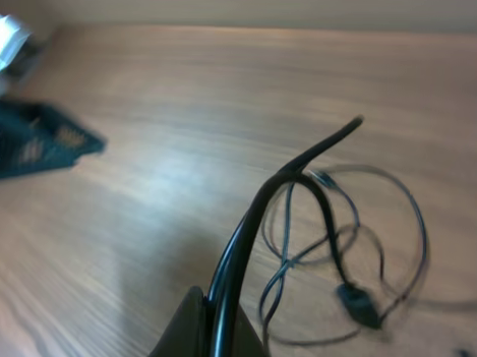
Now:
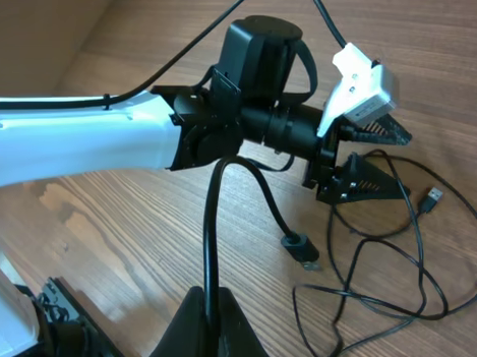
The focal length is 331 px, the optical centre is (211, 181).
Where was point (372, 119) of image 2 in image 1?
moved
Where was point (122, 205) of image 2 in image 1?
[37, 270]
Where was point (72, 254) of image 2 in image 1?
out of view
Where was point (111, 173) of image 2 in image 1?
[26, 233]
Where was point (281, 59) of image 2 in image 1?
moved
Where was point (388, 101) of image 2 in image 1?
moved
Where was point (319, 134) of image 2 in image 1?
moved
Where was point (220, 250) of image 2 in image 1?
[146, 316]
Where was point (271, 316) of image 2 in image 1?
out of view
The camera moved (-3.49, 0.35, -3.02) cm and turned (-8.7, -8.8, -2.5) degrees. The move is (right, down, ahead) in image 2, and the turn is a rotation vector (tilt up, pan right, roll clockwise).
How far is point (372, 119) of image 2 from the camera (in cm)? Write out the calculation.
Match in image 1: it moved, so can't triangulate
Depth by eye ≈ 30.1 cm
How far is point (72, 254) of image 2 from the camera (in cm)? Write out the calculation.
Match in image 1: out of view, so can't triangulate
Depth by eye ≈ 62.9 cm
